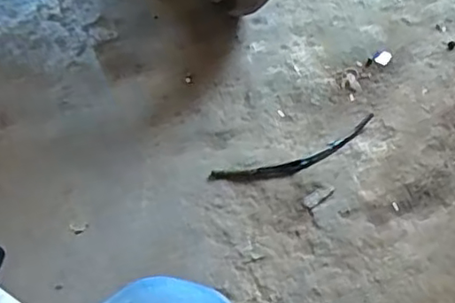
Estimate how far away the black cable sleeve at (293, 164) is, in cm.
95.6
